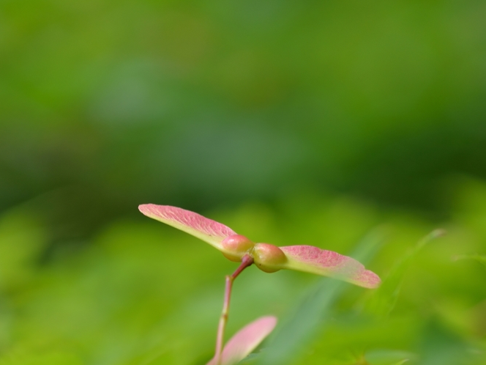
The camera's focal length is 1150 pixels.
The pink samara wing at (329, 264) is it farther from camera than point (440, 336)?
Yes

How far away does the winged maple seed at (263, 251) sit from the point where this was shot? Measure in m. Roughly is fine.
0.16 m

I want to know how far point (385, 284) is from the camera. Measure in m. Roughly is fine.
0.16 m

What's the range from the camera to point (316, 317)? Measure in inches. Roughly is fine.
5 in

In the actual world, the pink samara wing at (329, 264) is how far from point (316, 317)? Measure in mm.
23 mm

